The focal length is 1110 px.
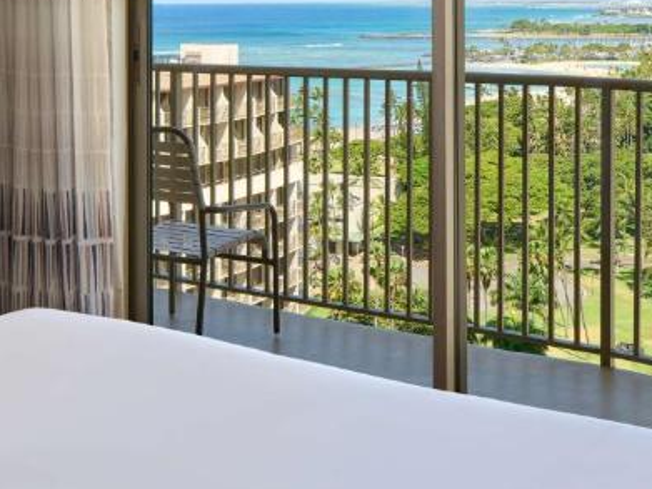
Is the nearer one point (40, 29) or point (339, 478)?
point (339, 478)

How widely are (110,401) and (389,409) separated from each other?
48 cm

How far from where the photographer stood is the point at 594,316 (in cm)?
393

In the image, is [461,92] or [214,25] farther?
[214,25]

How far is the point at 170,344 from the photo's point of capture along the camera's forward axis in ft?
7.31

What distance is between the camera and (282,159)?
4.37 metres

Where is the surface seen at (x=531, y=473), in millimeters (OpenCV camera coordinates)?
(295, 328, 1692)

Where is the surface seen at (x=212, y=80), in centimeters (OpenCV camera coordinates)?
(-44, -63, 421)

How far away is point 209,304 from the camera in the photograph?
4305mm

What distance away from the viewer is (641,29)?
10.8ft

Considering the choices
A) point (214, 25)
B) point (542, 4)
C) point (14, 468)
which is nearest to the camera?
point (14, 468)

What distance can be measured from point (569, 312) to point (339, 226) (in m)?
0.92

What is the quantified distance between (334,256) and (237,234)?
432mm

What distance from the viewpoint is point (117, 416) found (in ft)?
6.10

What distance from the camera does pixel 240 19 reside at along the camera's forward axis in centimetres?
400

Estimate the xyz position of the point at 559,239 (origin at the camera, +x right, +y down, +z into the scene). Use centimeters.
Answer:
(81, -3, 395)

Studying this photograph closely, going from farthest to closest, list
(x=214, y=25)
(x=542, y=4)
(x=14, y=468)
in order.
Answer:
(x=214, y=25) > (x=542, y=4) > (x=14, y=468)

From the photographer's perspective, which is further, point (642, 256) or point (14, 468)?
point (642, 256)

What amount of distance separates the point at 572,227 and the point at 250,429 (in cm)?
235

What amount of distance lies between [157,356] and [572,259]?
2.16 meters

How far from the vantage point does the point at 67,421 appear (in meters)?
1.83

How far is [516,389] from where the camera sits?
12.4ft

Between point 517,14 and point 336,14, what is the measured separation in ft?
2.20
